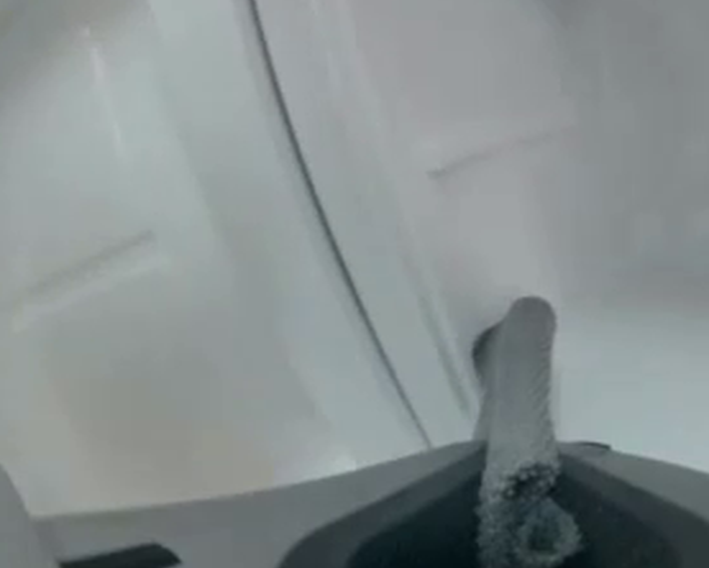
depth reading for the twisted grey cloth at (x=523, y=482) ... 78 millimetres
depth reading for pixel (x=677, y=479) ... 56 millimetres
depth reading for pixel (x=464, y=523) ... 80 millimetres
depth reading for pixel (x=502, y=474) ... 80 millimetres
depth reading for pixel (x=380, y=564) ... 65 millimetres
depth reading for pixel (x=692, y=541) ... 41 millimetres
